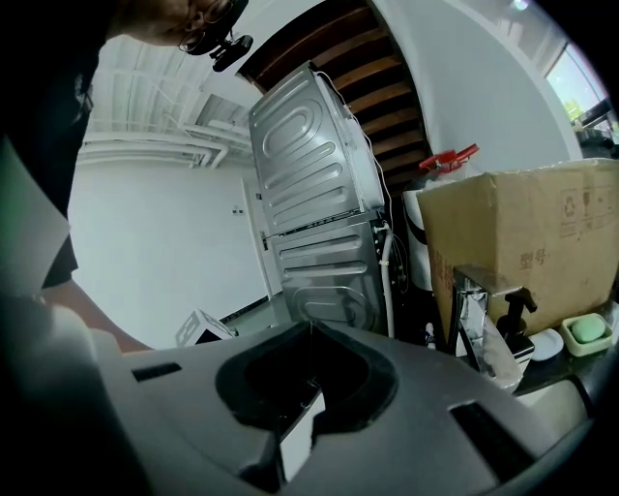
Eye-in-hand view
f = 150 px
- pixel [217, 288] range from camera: 1.71 m
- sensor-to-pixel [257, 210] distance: 2.37 m
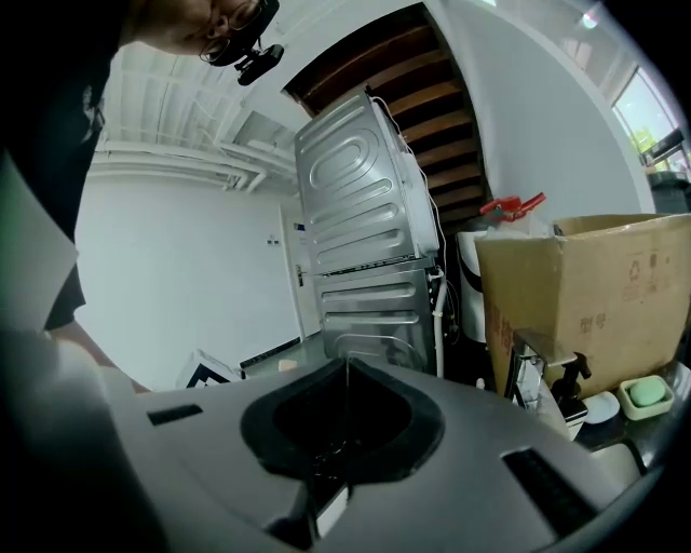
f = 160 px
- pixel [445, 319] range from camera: 0.53 m
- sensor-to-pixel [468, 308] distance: 0.96 m
